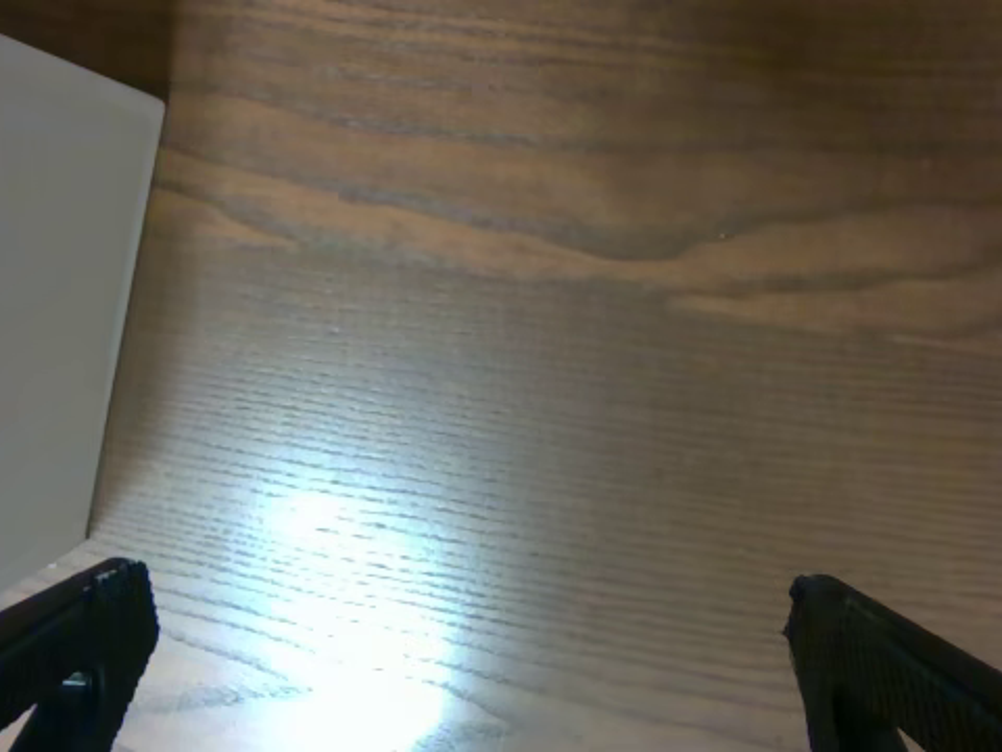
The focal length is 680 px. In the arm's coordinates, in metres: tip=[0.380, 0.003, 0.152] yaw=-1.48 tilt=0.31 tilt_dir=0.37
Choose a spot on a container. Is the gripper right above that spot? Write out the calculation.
Container: pixel (3, 358)
Where the gripper would land: (505, 407)
Gap right in the image ≈ -0.148 m
Gap up in the image ≈ 0.026 m
Image right, in the arm's axes = (cos(yaw), sin(yaw)) = (cos(-1.48), sin(-1.48)) = (0.091, -0.996)
Image up, in the arm's axes = (-sin(yaw), cos(yaw)) = (0.996, 0.091)
Move = gap right × image right + gap up × image up = -0.148 × (0.091, -0.996) + 0.026 × (0.996, 0.091) = (0.012, 0.150) m
Goal = tip + move = (0.380, 0.003) + (0.012, 0.150) = (0.392, 0.153) m
Length of the move = √(0.012² + 0.150²) = 0.150 m
Lined up (within 0.02 m)? 0.150 ≥ 0.02, so no
